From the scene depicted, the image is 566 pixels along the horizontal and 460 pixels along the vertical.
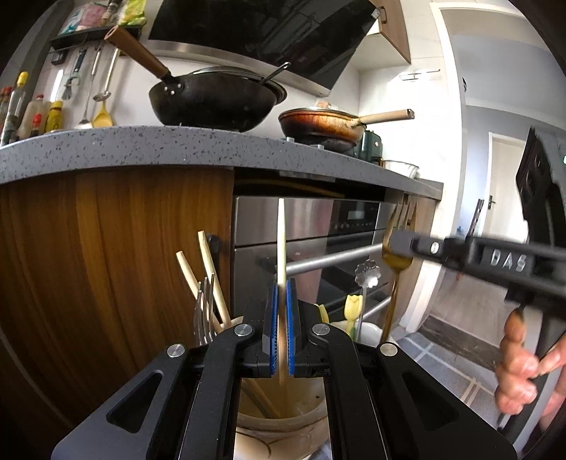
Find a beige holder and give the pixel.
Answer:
(283, 421)

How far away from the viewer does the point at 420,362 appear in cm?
25.6

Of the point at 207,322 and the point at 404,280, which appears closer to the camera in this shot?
the point at 207,322

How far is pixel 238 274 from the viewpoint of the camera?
33.8 centimetres

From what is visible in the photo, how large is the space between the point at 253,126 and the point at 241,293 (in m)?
0.44

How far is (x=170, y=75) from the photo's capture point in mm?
309

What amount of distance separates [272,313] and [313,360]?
0.101 feet

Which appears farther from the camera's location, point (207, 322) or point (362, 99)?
point (362, 99)

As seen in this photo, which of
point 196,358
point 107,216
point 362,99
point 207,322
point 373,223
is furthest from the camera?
point 362,99

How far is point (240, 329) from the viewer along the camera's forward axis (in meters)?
0.08

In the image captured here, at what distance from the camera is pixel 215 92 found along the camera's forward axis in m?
0.38

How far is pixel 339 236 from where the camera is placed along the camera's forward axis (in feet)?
1.52

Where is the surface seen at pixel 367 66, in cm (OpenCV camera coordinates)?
(54.6, -108.1, 101.9)

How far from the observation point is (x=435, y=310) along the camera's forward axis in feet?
4.04

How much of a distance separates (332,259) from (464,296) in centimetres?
192.1

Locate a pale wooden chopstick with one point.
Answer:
(281, 244)

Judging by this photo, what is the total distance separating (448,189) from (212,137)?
1.09 meters

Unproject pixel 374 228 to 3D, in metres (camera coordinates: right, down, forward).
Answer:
(0.244, -0.016, 0.547)

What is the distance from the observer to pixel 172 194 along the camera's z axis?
0.797 ft
